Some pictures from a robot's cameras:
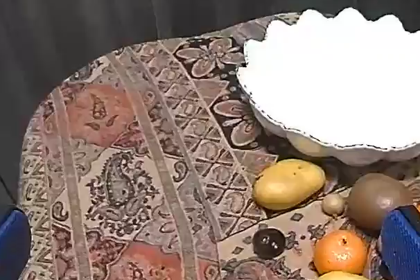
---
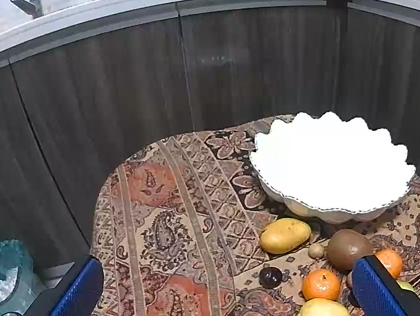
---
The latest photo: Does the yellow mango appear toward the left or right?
Right.
